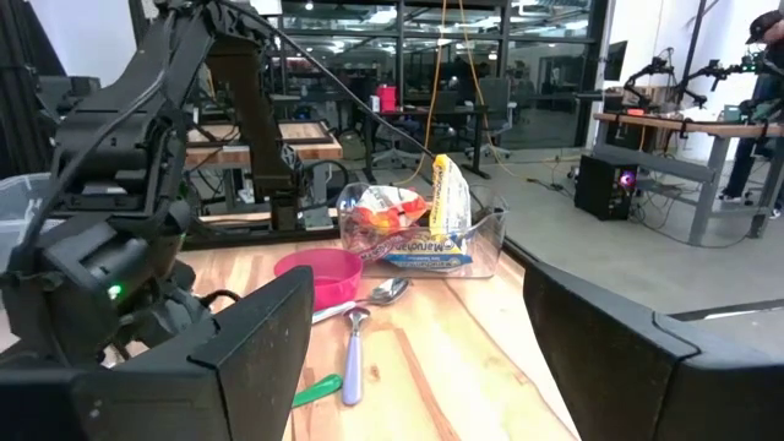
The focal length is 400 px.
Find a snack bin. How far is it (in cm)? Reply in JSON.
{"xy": [458, 255], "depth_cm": 59.3}
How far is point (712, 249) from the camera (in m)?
2.734
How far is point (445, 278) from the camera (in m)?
0.600
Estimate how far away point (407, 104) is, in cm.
397.3
